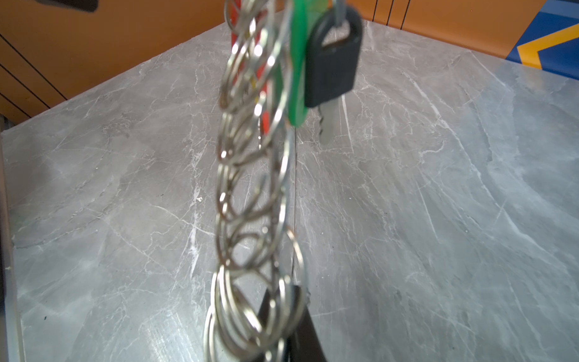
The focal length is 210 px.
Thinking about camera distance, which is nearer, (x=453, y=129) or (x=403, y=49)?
(x=453, y=129)

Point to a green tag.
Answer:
(297,74)

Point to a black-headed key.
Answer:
[332, 57]

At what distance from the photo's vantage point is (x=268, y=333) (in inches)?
2.68

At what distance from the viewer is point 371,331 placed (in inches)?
7.23

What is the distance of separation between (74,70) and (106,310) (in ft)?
1.65

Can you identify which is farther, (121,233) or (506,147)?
(506,147)

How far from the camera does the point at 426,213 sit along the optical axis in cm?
23.4

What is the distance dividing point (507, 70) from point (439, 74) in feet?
0.34

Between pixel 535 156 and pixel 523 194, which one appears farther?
pixel 535 156

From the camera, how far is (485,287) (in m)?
0.20

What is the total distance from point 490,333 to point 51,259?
17.21 inches

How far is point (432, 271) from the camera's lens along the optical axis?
0.670 feet

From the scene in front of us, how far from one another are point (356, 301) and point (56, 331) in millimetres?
283

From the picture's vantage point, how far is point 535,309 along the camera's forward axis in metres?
0.18

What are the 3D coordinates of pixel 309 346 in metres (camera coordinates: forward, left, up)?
(0.064, -0.006, -0.045)

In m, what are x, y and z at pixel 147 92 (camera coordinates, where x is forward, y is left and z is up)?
(0.400, 0.276, 0.161)

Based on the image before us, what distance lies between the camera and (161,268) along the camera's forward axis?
0.732 feet

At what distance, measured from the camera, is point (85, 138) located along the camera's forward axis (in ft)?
1.12
